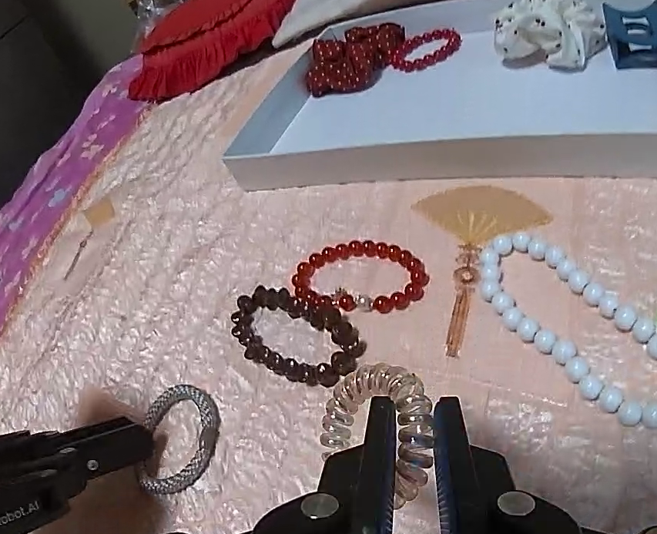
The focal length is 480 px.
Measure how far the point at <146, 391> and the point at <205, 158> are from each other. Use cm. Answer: That's roughly 23.2 cm.
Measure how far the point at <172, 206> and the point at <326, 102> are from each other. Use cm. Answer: That's roughly 15.5 cm.
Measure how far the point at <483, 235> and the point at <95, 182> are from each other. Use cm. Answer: That's roughly 49.9 cm.
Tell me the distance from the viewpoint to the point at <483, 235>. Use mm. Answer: Depth: 224 mm.
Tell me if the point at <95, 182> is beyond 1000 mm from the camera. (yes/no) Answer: No
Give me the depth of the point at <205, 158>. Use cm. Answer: I'd say 41.7 cm.
